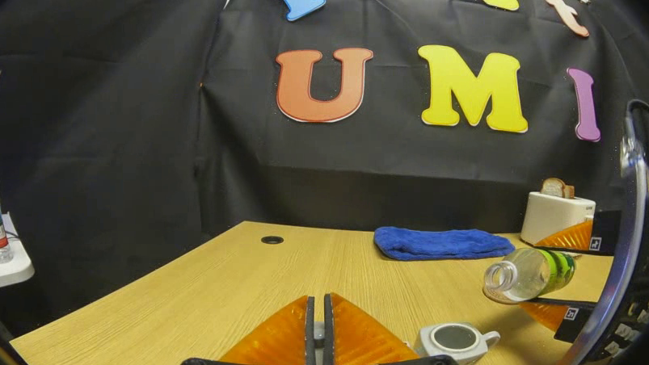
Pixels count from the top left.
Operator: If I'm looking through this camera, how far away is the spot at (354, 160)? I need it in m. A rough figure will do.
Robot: 0.72 m
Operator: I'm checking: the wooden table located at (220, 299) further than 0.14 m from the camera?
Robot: Yes
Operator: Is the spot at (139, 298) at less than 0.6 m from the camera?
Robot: Yes
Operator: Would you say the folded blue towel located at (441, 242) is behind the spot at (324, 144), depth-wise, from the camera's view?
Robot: No
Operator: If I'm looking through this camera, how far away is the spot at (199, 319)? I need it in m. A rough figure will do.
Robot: 0.24 m
